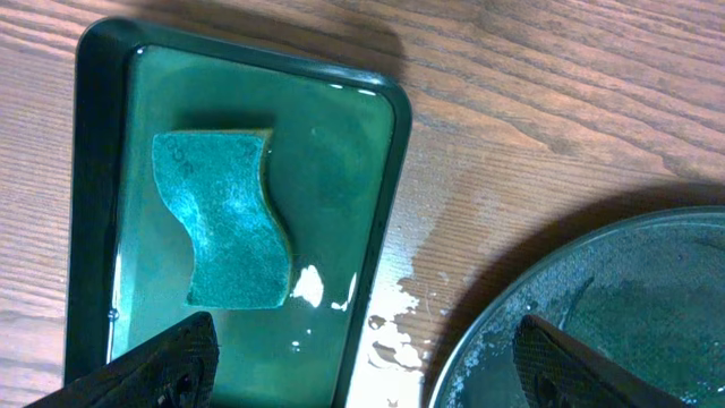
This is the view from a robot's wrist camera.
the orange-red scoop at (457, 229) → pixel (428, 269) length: Not in this picture.
black tray (x, y): (612, 296)
pixel (502, 265) camera distance: 0.27 m.
green tray in view: Yes.
